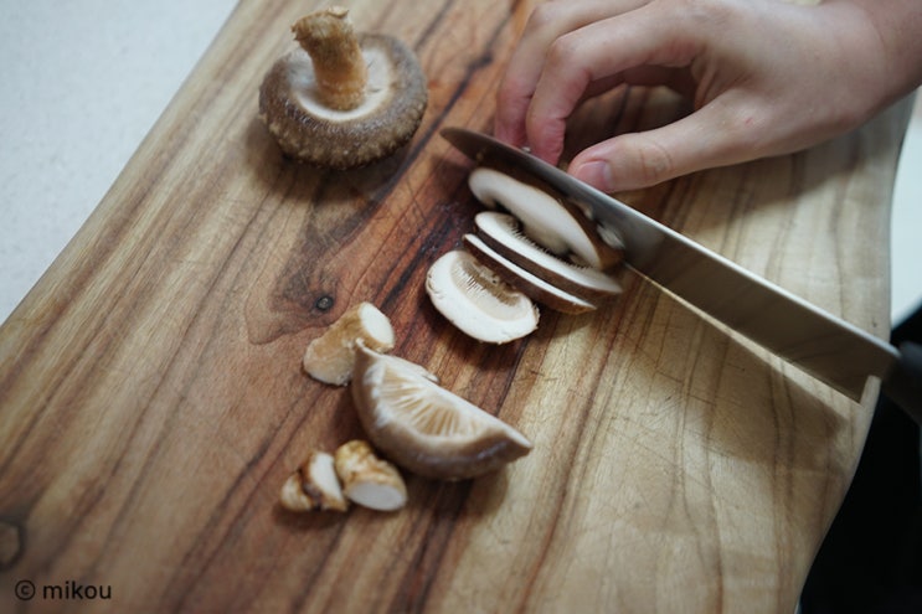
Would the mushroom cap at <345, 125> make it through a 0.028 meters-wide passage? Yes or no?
No
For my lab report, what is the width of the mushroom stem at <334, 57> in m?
0.016 meters
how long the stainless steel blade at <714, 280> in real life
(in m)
0.152 meters
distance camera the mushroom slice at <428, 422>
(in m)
0.256 meters
